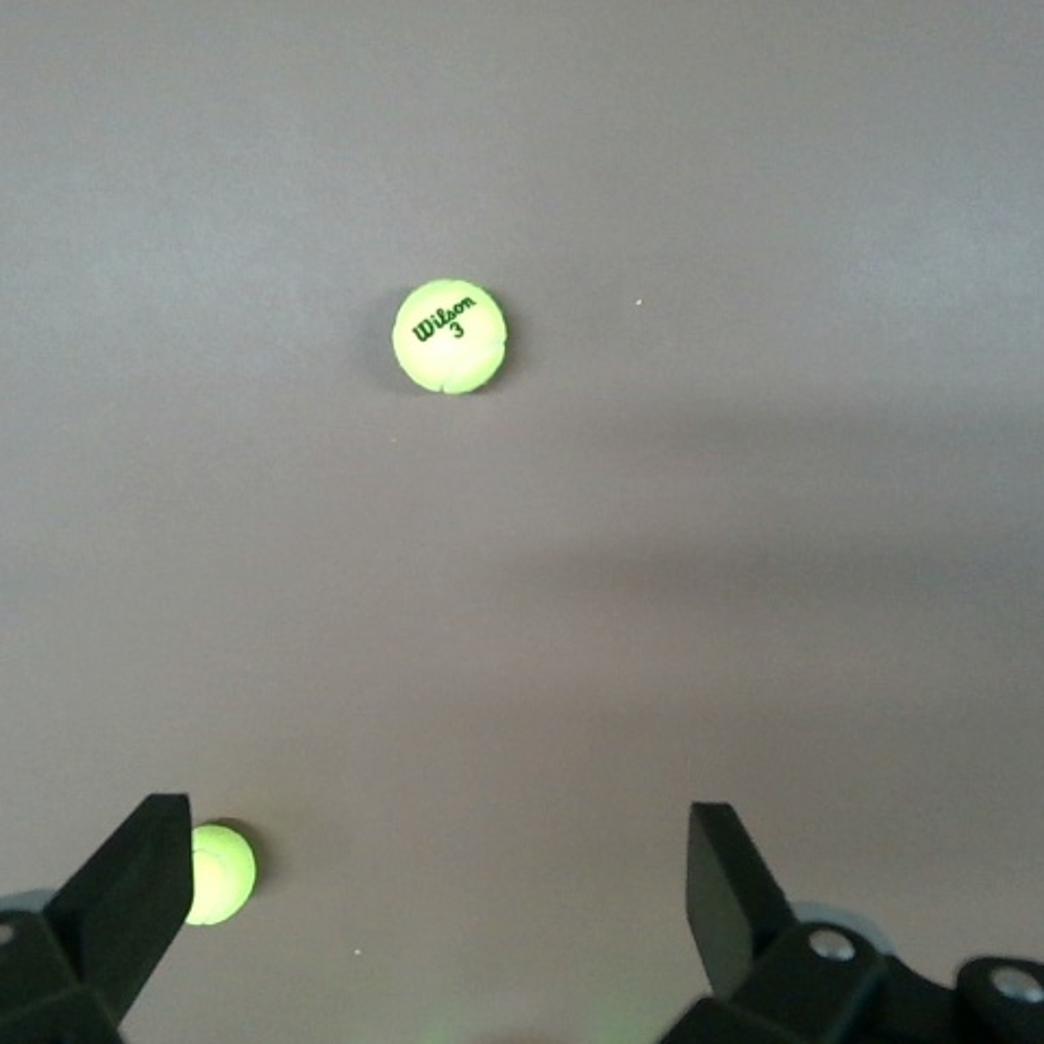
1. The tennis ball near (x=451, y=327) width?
roughly 2.6 inches
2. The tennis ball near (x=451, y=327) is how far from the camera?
It's 19.2 inches away.
